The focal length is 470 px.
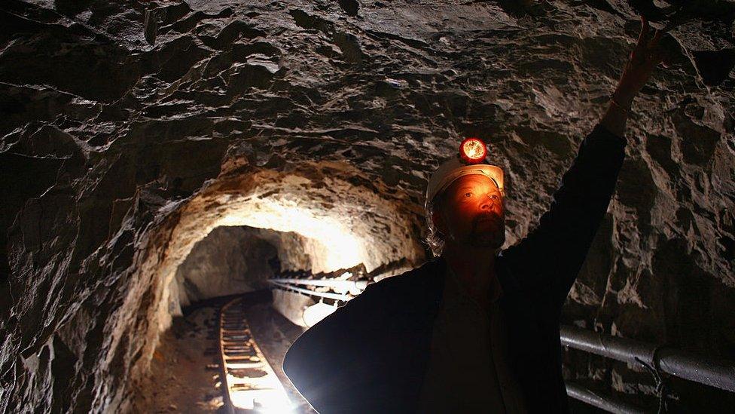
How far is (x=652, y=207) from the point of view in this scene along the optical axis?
262 centimetres

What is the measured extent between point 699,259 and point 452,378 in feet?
5.27

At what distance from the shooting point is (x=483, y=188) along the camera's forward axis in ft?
5.79

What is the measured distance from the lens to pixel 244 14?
2.56 m

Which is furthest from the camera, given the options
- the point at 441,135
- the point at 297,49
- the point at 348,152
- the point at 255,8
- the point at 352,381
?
the point at 348,152

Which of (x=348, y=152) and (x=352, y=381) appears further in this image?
(x=348, y=152)

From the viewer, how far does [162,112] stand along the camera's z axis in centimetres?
325

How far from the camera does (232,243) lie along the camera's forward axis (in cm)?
1803

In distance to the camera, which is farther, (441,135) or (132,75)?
(441,135)

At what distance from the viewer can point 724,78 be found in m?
1.95

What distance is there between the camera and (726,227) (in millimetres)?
2186

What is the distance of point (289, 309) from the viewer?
39.5 ft

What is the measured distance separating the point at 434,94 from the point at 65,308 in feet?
9.75

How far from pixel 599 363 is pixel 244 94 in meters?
2.99

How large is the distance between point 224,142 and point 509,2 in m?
2.73

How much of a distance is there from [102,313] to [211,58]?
270 centimetres

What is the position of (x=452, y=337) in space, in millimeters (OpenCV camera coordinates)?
(296, 451, 1628)

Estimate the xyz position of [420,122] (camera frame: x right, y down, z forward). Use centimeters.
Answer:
(42, -67, 376)

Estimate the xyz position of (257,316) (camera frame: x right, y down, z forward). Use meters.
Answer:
(-3.25, 3.21, 13.84)

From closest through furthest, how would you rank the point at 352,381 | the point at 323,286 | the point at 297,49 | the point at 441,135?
the point at 352,381 < the point at 297,49 < the point at 441,135 < the point at 323,286

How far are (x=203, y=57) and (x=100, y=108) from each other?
671 mm

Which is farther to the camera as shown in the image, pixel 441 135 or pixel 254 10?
pixel 441 135

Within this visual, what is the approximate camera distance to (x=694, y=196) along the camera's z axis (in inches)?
92.0
